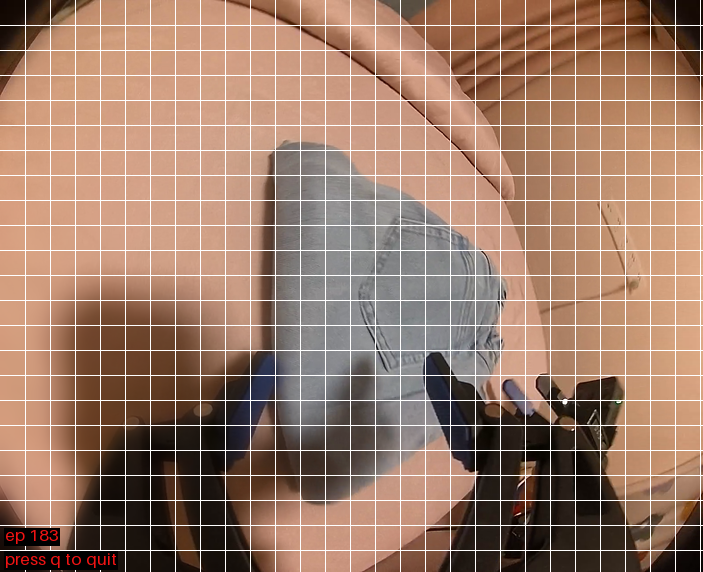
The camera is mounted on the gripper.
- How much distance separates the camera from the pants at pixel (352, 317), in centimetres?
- 13.7 centimeters
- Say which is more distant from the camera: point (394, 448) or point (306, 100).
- point (306, 100)
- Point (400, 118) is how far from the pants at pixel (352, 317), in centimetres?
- 33.6 centimeters
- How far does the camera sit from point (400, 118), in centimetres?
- 33.6 centimeters
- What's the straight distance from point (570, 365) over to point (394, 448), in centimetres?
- 119.2 centimeters
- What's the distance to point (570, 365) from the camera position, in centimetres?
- 84.4 centimeters
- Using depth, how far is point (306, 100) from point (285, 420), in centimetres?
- 25.2 centimeters
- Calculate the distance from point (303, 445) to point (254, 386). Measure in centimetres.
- 3.8 centimeters
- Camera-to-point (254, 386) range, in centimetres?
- 9.5 centimeters
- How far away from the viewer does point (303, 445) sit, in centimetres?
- 10.6 centimeters
